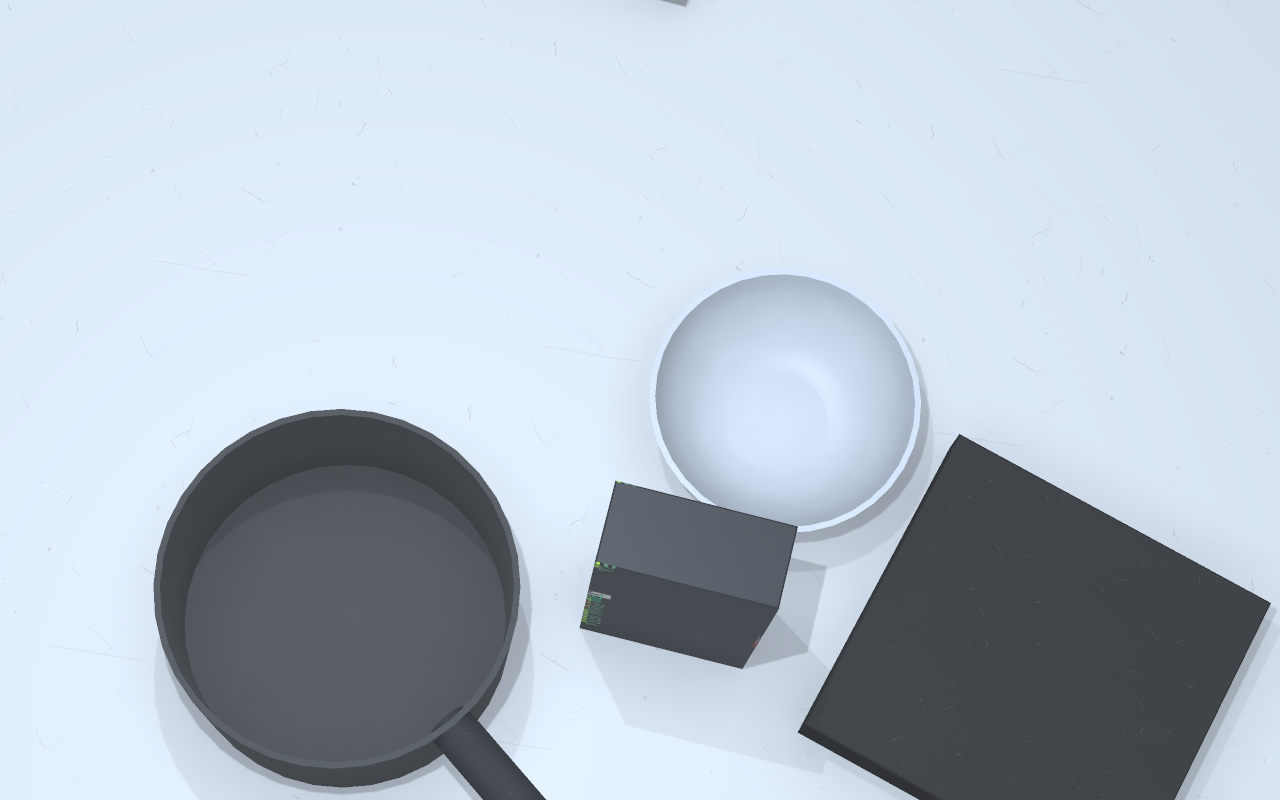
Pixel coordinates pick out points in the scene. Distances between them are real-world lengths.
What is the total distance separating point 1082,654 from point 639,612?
0.23m

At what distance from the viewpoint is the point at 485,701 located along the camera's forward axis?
4.352 ft

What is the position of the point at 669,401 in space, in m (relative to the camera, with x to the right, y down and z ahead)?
(0.015, 0.001, 1.388)

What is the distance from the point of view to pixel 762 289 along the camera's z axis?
1396mm

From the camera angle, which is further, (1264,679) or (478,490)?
(1264,679)

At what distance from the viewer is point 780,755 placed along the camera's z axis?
1.37 metres

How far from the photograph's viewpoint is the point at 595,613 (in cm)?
133.3

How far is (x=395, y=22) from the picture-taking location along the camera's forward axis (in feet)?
4.78

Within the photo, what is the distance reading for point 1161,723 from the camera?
1.36m

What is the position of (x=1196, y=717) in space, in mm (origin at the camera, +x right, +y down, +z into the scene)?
(274, 156, 1358)

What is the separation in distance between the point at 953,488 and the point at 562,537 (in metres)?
0.20

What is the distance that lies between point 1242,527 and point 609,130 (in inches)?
15.24

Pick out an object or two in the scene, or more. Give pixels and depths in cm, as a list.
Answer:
- box [687, 575]: 122.1 cm

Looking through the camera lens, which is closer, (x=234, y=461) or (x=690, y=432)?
(x=234, y=461)

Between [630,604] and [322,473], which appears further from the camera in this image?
[322,473]

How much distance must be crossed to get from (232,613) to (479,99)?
30.0cm

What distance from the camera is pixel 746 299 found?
1.40 m

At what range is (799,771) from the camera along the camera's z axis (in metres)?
1.37
